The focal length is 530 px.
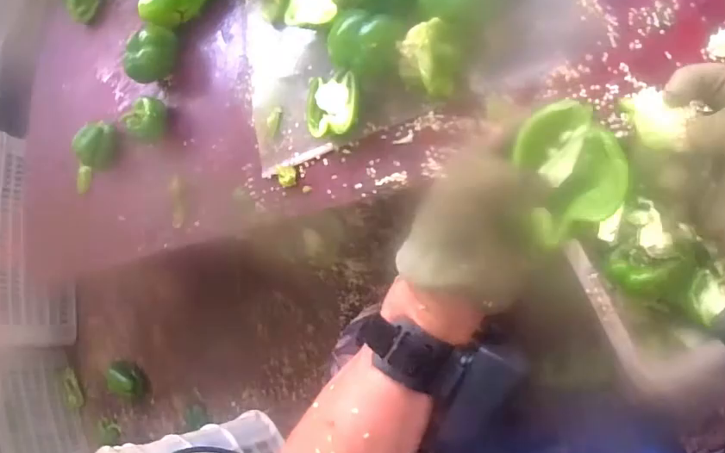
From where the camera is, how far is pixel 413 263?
1.011ft

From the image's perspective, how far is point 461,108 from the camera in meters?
0.514

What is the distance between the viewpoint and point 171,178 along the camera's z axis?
68.6cm

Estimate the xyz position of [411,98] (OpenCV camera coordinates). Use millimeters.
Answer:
(48, -133, 542)

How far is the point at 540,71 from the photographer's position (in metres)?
0.477

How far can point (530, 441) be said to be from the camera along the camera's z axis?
0.406 m

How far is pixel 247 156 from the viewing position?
626mm

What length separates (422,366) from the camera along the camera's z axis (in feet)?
0.999

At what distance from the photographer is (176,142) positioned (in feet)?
2.260

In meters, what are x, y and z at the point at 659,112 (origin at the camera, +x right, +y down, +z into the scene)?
(0.165, -0.066, 0.261)

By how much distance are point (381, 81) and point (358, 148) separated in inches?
2.96

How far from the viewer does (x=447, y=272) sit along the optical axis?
0.980ft

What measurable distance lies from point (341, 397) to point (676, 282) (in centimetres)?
32.7

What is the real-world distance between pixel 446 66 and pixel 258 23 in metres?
0.279

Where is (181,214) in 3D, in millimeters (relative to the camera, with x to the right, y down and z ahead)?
(-241, -15, 672)
